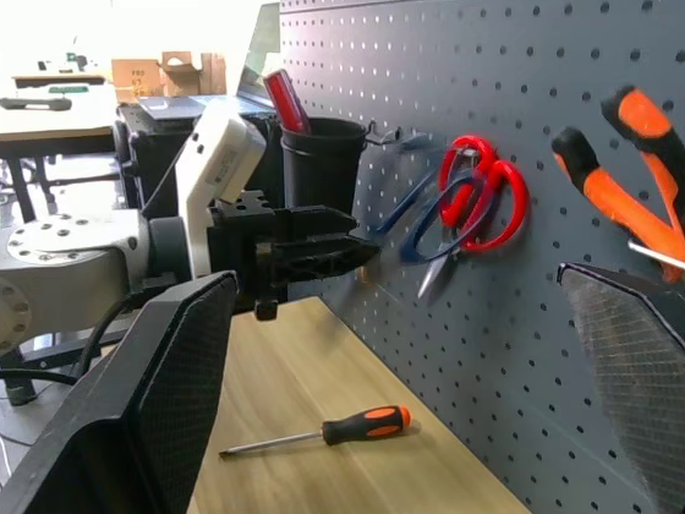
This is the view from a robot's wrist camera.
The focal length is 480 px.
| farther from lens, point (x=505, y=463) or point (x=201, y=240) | point (x=505, y=463) |
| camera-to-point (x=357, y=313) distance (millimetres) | 644 |
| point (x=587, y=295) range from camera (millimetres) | 96 |
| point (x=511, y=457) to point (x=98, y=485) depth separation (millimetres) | 380 |
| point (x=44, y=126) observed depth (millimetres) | 996 |
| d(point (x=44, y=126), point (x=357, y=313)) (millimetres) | 813 |
